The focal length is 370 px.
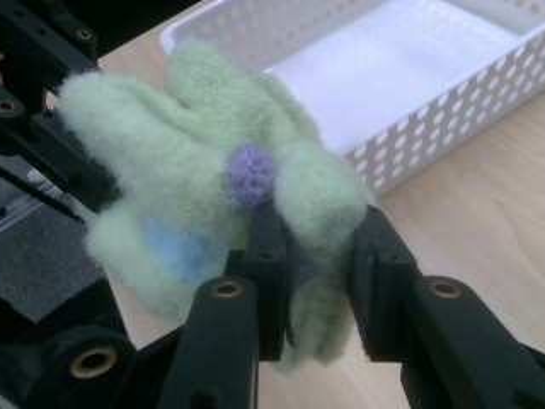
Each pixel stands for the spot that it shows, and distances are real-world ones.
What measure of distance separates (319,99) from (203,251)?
0.900ft

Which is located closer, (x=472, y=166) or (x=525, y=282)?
(x=525, y=282)

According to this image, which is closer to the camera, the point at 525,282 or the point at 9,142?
the point at 9,142

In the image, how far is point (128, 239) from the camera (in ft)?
0.332

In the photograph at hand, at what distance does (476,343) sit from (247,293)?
0.037 metres

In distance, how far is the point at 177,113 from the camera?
3.86 inches

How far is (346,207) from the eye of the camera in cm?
8.4

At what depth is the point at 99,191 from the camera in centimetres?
11.0

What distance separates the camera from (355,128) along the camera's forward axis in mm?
311

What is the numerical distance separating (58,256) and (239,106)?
1.154 m

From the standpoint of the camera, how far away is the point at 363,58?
355 millimetres

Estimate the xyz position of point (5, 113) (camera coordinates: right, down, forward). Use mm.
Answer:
(-80, -27, 112)

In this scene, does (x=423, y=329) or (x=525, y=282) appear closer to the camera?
(x=423, y=329)

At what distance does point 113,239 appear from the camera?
10.3 cm

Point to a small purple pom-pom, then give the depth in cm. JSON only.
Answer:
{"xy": [249, 171], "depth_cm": 8.8}

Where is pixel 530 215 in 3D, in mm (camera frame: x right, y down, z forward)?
(168, 7, 237)

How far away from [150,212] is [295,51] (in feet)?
1.093

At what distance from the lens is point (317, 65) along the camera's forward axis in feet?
1.199
